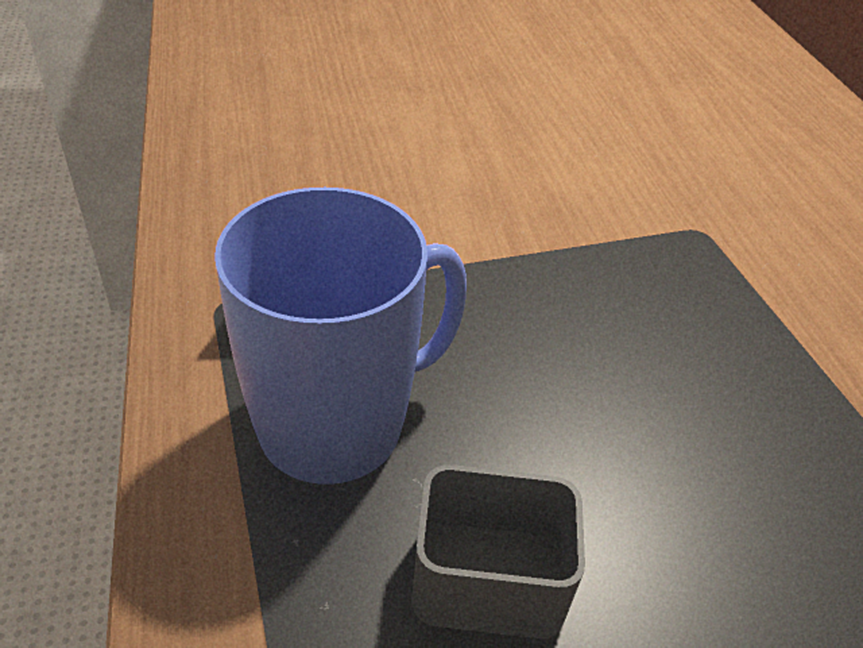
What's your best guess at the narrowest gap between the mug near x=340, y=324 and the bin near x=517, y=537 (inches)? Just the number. 1.4
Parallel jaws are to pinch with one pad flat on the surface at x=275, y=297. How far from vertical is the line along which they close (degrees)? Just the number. 87
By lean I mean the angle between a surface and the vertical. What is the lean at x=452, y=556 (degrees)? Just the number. 90
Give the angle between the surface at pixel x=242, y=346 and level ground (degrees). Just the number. 88
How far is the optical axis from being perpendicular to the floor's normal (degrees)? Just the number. 45
